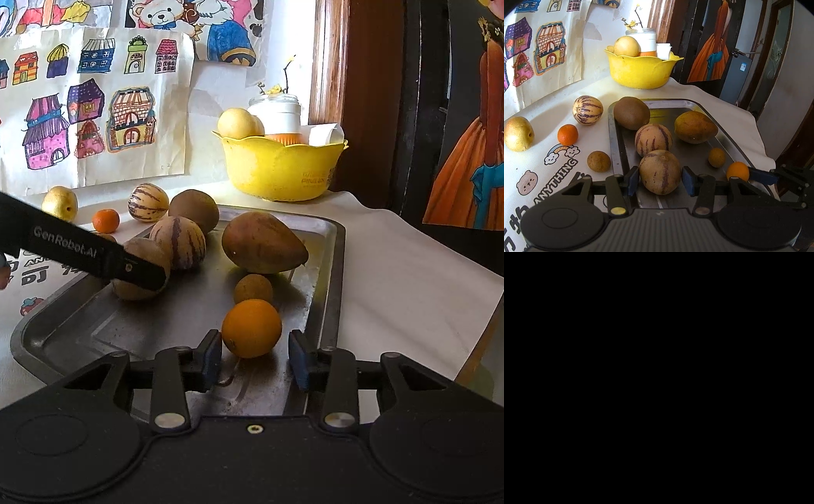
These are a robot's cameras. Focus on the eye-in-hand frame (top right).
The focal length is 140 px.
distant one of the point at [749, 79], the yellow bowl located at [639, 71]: point at [749, 79]
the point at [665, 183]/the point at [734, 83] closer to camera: point at [665, 183]
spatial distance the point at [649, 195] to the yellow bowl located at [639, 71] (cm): 26.3
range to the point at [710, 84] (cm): 104.7
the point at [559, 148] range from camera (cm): 17.3
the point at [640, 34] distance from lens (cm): 27.5
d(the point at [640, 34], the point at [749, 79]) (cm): 217.4
